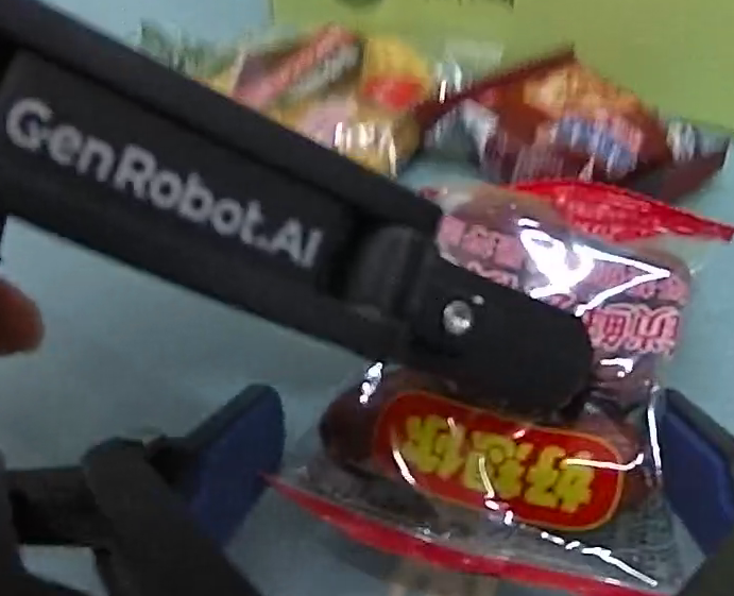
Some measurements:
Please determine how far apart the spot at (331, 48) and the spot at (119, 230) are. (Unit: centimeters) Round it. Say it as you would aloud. twenty-two centimetres
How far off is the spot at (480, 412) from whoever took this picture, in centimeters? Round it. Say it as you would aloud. fourteen centimetres
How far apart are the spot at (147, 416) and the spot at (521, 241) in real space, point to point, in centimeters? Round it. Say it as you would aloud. eleven centimetres
